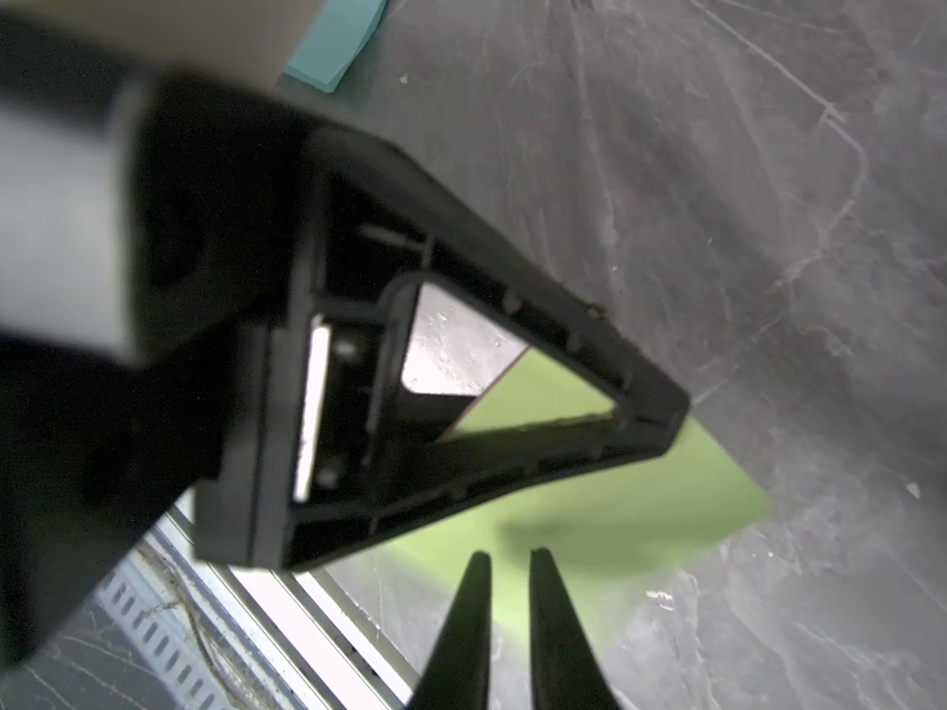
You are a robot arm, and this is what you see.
Would lining up on the green page seen at column 625, row 521 mean heading right? Reply YES or NO. YES
What's the camera's distance to the green page seen at column 625, row 521, in mm? 96 millimetres
Vertical offset of the green page seen at column 625, row 521 w.r.t. gripper axis, gripper frame. In mm, please. 10 millimetres up
